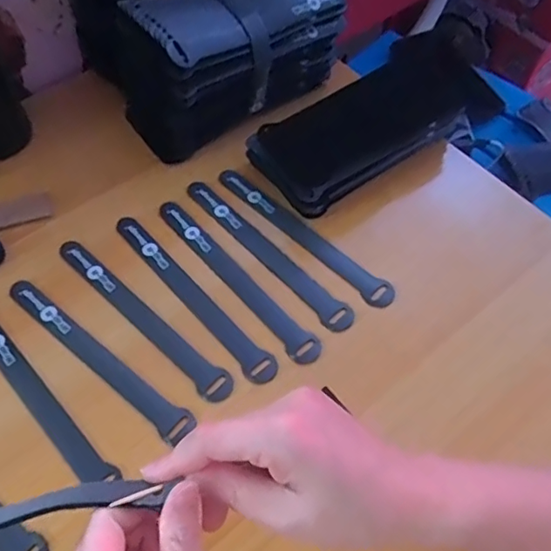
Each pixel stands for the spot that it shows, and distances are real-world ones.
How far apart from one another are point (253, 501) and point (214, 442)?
34mm

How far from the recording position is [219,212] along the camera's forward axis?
20.41 inches

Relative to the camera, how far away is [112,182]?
53.8cm

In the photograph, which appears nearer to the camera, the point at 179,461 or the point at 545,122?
the point at 179,461

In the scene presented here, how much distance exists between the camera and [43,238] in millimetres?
499

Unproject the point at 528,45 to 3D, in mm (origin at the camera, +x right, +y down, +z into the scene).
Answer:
(572, -519, 1238)

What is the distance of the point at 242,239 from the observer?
499mm

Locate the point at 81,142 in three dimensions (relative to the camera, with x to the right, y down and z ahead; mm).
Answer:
(-207, -142, 586)

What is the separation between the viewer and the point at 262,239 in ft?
1.636

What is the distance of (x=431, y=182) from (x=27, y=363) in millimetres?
418

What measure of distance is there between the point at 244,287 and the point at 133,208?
139mm

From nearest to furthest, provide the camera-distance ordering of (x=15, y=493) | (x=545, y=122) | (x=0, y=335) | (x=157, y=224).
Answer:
(x=15, y=493) → (x=0, y=335) → (x=157, y=224) → (x=545, y=122)

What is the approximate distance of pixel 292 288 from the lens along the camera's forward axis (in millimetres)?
469

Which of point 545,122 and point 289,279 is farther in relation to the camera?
point 545,122

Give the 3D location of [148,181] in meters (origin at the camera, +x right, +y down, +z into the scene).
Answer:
(-0.125, -0.092, 0.540)

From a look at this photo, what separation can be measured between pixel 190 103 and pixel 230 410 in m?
0.279

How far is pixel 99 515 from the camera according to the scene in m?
0.248

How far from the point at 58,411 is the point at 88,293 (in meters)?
0.105

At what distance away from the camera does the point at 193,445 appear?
0.256m

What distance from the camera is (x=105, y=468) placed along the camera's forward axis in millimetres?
386

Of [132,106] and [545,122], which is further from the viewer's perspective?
[545,122]

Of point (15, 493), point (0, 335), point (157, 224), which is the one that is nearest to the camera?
point (15, 493)

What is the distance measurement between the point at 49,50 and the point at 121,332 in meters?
0.385
